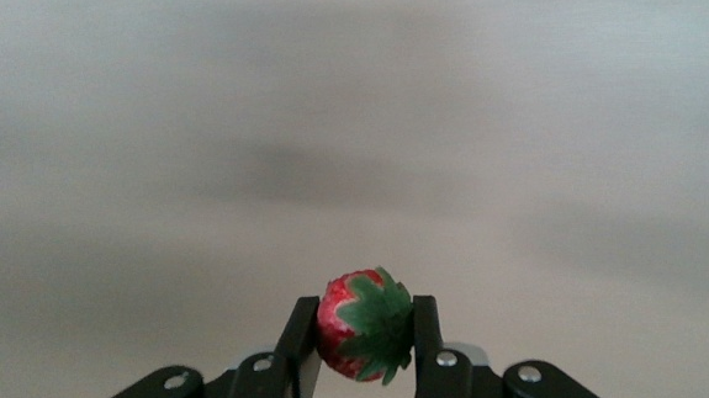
### Give me the depth of the held strawberry. Answer in a sentence.
The depth is 13.6 centimeters.

### What's the held strawberry's width? Tell me briefly.
2.8 centimeters

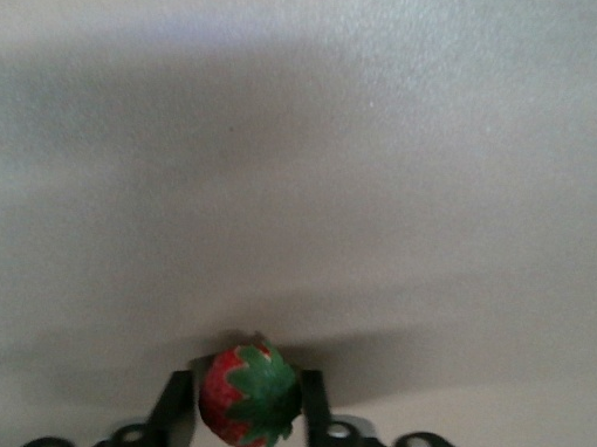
### Give me the depth of the strawberry. Answer in a sentence.
The depth is 13.6 centimeters.

### What's the strawberry's width? Tell me briefly.
3.4 centimeters

